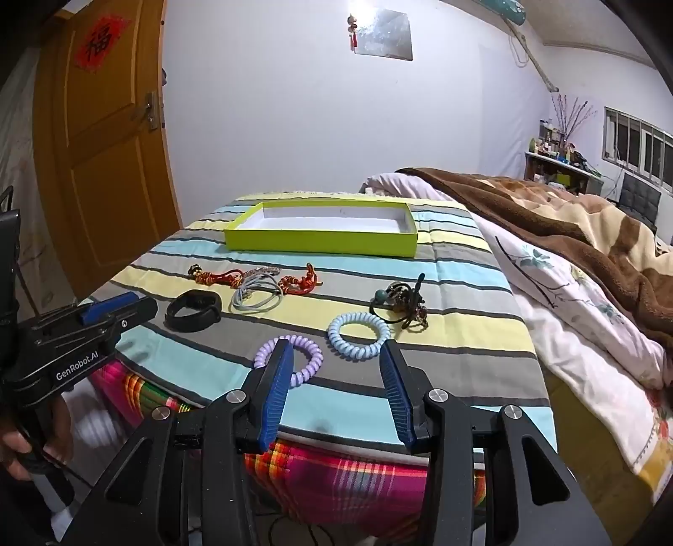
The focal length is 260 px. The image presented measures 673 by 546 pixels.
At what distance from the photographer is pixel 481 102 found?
1357mm

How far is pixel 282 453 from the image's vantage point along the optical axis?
0.132m

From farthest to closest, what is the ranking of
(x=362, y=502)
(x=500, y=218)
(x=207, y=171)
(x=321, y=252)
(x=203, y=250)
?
(x=207, y=171) → (x=500, y=218) → (x=203, y=250) → (x=321, y=252) → (x=362, y=502)

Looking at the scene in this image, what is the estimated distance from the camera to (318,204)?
0.466 m

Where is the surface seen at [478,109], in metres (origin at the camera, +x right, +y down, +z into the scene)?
(1.069, -1.285, 1.385)

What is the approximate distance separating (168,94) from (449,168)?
187.3 cm

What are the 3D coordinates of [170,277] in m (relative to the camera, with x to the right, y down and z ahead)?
(-0.233, -0.006, 0.315)

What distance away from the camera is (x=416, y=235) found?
0.317 metres

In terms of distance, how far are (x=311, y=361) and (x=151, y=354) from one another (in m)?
0.156

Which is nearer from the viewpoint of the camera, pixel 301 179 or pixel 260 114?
pixel 260 114

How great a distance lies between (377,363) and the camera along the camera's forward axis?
19.3cm

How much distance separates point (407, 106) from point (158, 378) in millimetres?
1739

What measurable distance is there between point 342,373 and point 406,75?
5.691ft

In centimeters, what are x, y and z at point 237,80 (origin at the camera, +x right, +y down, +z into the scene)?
(-52.1, -108.5, 100.1)

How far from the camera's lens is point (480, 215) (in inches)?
25.00

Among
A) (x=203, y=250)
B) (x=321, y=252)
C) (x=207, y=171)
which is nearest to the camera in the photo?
(x=321, y=252)

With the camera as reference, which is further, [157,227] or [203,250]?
[157,227]

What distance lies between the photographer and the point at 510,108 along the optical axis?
1412 millimetres

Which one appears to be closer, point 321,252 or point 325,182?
point 321,252

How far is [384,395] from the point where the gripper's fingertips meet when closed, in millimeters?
67

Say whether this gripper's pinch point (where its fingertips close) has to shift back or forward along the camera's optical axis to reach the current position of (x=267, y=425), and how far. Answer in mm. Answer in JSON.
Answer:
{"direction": "back", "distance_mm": 59}

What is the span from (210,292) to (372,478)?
0.232 metres

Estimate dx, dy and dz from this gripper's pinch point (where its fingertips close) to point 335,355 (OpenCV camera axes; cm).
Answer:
(-0.1, 2.2, 7.3)

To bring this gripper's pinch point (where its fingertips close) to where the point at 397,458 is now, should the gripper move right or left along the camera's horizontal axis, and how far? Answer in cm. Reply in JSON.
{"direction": "right", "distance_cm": 3.5}

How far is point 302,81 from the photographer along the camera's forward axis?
3.613 ft

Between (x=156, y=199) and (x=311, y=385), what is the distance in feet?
3.945

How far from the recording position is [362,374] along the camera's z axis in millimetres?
184
